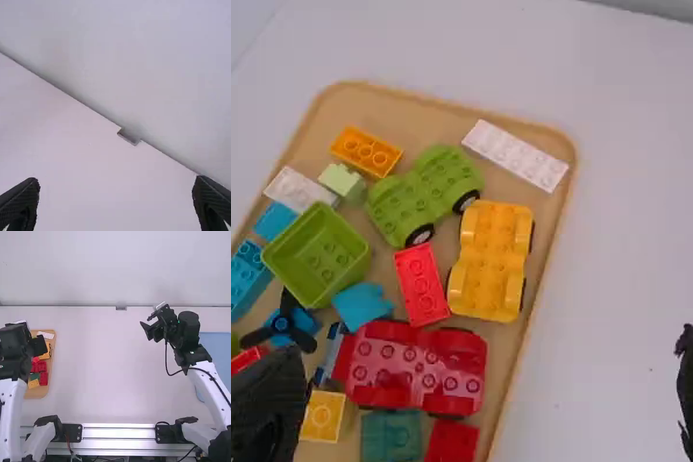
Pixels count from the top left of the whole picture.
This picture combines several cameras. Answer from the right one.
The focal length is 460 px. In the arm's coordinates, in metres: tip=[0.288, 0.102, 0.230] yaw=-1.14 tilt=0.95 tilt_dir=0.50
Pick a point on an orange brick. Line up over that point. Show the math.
Orange brick: pixel (366, 152)
Where the gripper would land: (523, 419)
Offset right in the picture ≈ -0.132 m
Offset up in the picture ≈ 0.215 m
Picture right, in the arm's axes = (cos(yaw), sin(yaw)) = (cos(-1.14), sin(-1.14)) = (0.418, -0.909)
Picture up, in the arm's axes = (-sin(yaw), cos(yaw)) = (0.909, 0.418)
Move = offset right · picture right + offset up · picture up = -0.132 · (0.418, -0.909) + 0.215 · (0.909, 0.418) = (0.140, 0.210) m
Target = tip + move = (0.288, 0.102) + (0.140, 0.210) = (0.428, 0.312) m
Distance to move = √(0.140² + 0.210²) = 0.252 m
Lined up already (within 0.02 m)? 0.252 ≥ 0.02, so no
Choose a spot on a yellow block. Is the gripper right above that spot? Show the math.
Yellow block: pixel (323, 418)
Where the gripper would land: (523, 419)
Offset right in the picture ≈ -0.140 m
Offset up in the picture ≈ -0.001 m
Picture right, in the arm's axes = (cos(yaw), sin(yaw)) = (cos(-1.14), sin(-1.14)) = (0.418, -0.909)
Picture up, in the arm's axes = (-sin(yaw), cos(yaw)) = (0.909, 0.418)
Move = offset right · picture right + offset up · picture up = -0.140 · (0.418, -0.909) + (-0.001) · (0.909, 0.418) = (-0.059, 0.127) m
Target = tip + move = (0.288, 0.102) + (-0.059, 0.127) = (0.229, 0.229) m
Distance to move = √((-0.059)² + 0.127²) = 0.140 m
Lined up (within 0.02 m)? 0.140 ≥ 0.02, so no
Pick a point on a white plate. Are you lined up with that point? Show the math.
White plate: pixel (515, 157)
Where the gripper would land: (523, 419)
Offset right in the picture ≈ 0.000 m
Offset up in the picture ≈ 0.211 m
Picture right, in the arm's axes = (cos(yaw), sin(yaw)) = (cos(-1.14), sin(-1.14)) = (0.418, -0.909)
Picture up, in the arm's axes = (-sin(yaw), cos(yaw)) = (0.909, 0.418)
Move = offset right · picture right + offset up · picture up = 0.000 · (0.418, -0.909) + 0.211 · (0.909, 0.418) = (0.192, 0.088) m
Target = tip + move = (0.288, 0.102) + (0.192, 0.088) = (0.480, 0.190) m
Distance to move = √(0.192² + 0.088²) = 0.211 m
Lined up (within 0.02 m)? 0.211 ≥ 0.02, so no
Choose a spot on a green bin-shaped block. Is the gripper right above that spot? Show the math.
Green bin-shaped block: pixel (318, 256)
Where the gripper would land: (523, 419)
Offset right in the picture ≈ -0.160 m
Offset up in the picture ≈ 0.117 m
Picture right, in the arm's axes = (cos(yaw), sin(yaw)) = (cos(-1.14), sin(-1.14)) = (0.418, -0.909)
Picture up, in the arm's axes = (-sin(yaw), cos(yaw)) = (0.909, 0.418)
Move = offset right · picture right + offset up · picture up = -0.160 · (0.418, -0.909) + 0.117 · (0.909, 0.418) = (0.039, 0.194) m
Target = tip + move = (0.288, 0.102) + (0.039, 0.194) = (0.327, 0.296) m
Distance to move = √(0.039² + 0.194²) = 0.198 m
Lined up (within 0.02 m)? 0.198 ≥ 0.02, so no
